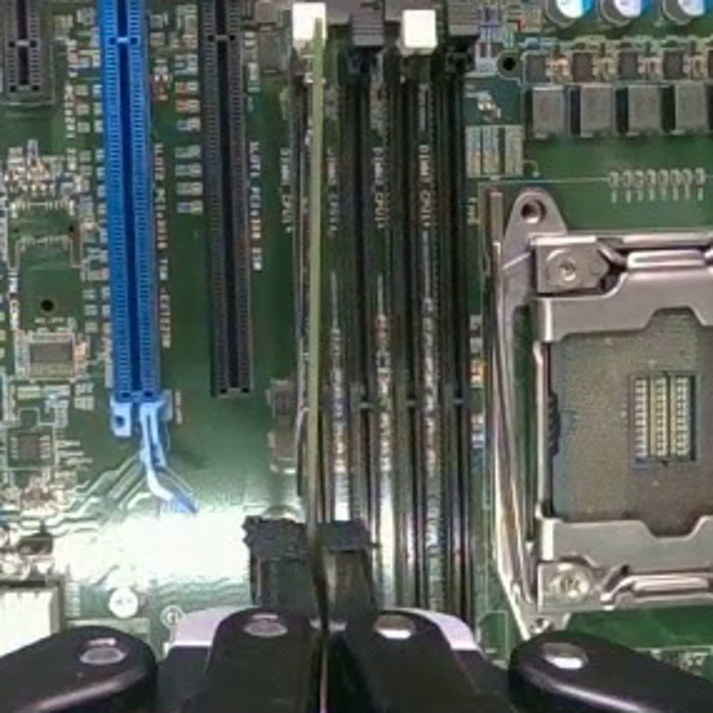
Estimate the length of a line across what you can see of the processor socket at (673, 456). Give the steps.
Actual span ~ 8.3 cm
Endpoints: (669, 231), (677, 601)
Span in the image = sqrt((677 - 669)**2 + (601 - 231)**2) = 370 px
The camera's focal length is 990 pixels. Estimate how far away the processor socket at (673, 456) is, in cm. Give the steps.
Depth = focal length * actual span / span in the image = 990 * 8.3 / 370 = 22.2 cm
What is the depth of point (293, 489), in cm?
22.1
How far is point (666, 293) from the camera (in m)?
0.214
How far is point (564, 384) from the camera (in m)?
0.219
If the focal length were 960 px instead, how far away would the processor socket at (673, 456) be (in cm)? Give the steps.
Depth = focal length * actual span / span in the image = 960 * 8.3 / 370 = 21.5 cm
